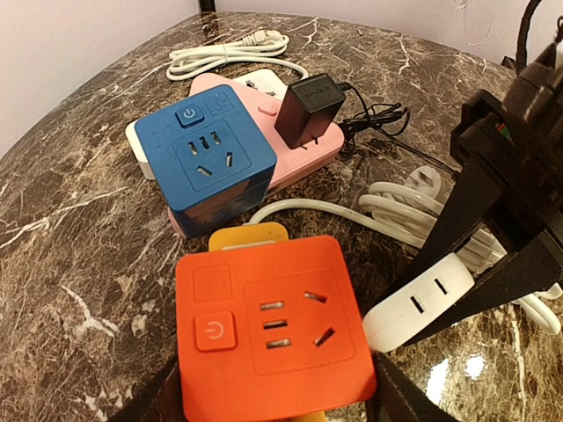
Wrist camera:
Query: Facing the camera, which way do I nudge the blue cube socket so it gets nearer the black adapter, my left or right?
1: left
2: right
Result: 1
Query: Shove the blue cube socket toward the black adapter: does it go left or right in this picture?
1: right
2: left
Result: 1
